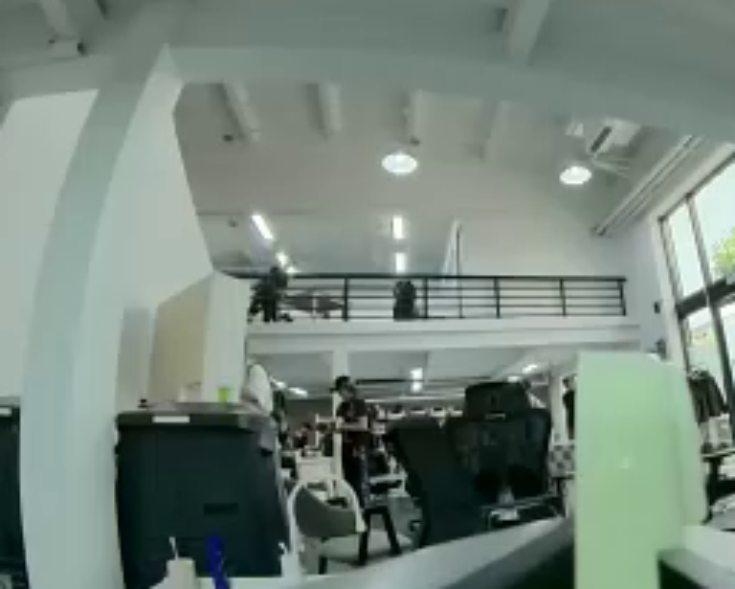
The depth of the spot at pixel column 242, row 409 is 172 cm.
The photo places the spot at pixel column 656, row 1 at a depth of 131 cm.
The depth of the spot at pixel column 429, row 208 is 731 cm.
The spot at pixel column 512, row 214 sits 718 cm from the camera.
